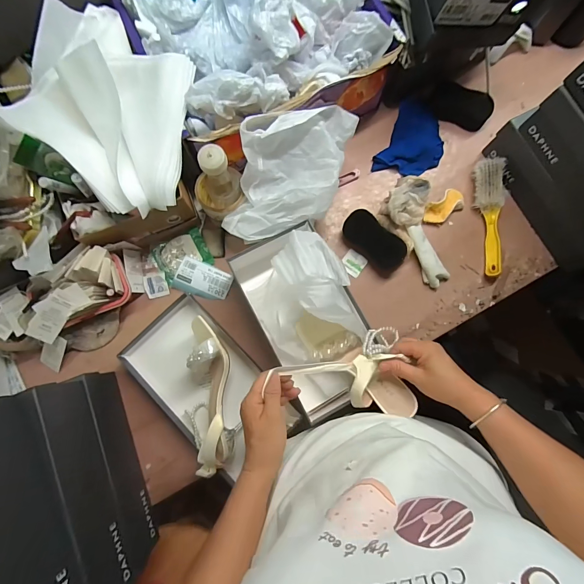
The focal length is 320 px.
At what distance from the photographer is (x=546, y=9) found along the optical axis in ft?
2.034

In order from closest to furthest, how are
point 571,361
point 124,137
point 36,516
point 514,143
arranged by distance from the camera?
point 36,516, point 124,137, point 514,143, point 571,361

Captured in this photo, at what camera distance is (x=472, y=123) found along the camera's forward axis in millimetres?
663

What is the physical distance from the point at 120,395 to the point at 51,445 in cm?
18.4

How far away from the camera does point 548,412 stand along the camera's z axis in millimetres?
1253

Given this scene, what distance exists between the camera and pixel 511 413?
38.5 cm

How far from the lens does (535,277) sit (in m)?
0.620

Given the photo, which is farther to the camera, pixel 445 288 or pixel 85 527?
pixel 445 288

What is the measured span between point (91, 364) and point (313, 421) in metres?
0.430

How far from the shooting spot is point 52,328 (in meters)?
0.547

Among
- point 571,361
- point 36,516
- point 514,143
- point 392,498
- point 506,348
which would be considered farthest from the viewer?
point 506,348

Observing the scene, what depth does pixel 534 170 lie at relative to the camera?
573 millimetres

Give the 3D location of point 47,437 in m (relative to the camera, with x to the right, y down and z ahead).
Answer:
(-0.302, 0.180, 0.397)

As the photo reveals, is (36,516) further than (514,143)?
No

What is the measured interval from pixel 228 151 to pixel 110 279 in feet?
1.002

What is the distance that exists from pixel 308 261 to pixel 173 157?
26.7cm

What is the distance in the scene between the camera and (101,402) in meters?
0.526

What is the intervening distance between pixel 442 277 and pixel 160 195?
51.5 centimetres

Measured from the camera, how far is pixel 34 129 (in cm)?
47.3

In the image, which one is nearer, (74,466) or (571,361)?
(74,466)

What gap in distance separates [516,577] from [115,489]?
504 millimetres

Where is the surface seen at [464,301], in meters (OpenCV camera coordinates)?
(0.331, 0.018, 0.613)

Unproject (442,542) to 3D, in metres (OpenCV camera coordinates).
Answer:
(0.099, 0.164, 0.210)
